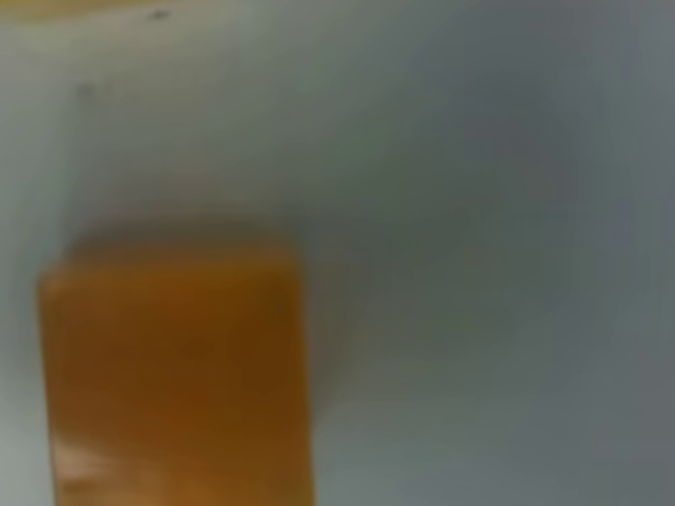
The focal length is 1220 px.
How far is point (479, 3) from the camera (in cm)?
21.6
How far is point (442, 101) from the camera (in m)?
0.217
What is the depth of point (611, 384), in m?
0.222
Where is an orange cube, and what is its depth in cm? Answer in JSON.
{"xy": [173, 346], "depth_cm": 18.5}
